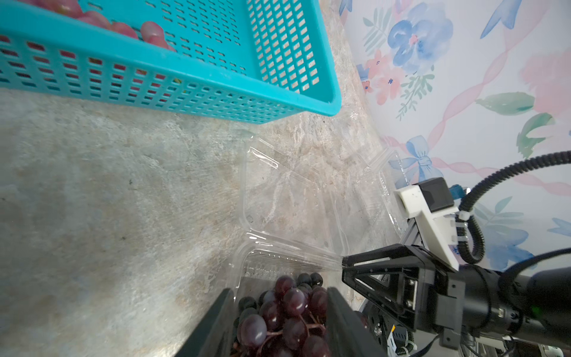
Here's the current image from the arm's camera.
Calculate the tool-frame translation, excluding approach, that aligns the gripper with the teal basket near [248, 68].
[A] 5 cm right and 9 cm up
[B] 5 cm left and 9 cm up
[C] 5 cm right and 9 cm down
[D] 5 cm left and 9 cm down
[B]
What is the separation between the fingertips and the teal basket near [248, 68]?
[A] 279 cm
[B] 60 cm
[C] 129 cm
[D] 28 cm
[D]
